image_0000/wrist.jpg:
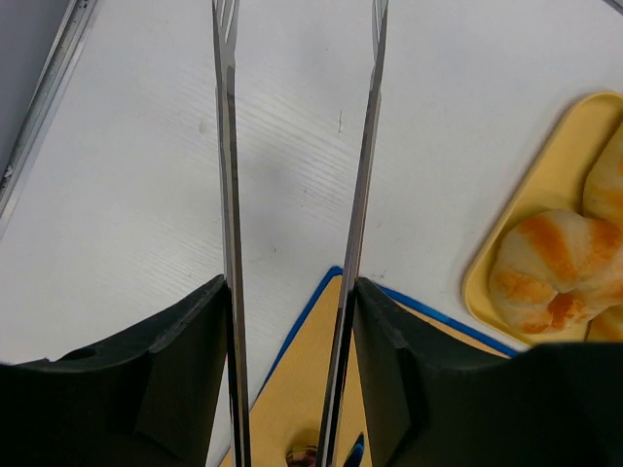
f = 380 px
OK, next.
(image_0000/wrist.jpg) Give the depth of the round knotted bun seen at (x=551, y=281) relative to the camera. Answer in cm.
28.9
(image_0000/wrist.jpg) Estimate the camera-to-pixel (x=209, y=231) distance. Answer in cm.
30.7
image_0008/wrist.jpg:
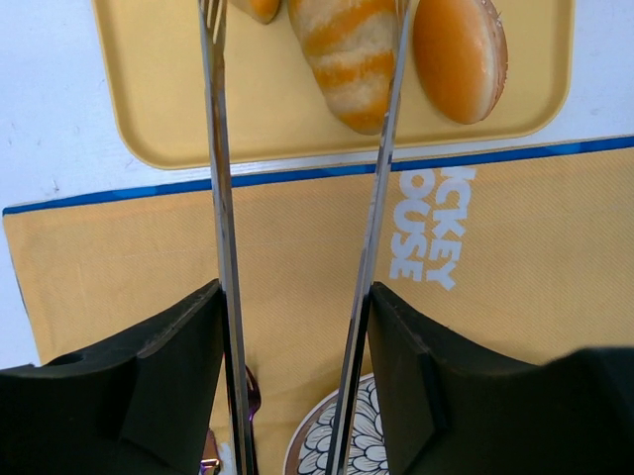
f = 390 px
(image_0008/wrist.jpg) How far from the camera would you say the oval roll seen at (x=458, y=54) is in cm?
22.1
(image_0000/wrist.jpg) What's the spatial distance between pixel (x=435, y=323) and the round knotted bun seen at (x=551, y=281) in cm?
9.8
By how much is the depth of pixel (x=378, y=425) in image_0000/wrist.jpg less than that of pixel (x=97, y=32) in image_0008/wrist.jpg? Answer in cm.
15.6
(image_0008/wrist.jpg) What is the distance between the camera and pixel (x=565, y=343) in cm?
30.8
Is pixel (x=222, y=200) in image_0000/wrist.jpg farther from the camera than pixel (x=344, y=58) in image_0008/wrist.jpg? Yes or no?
yes
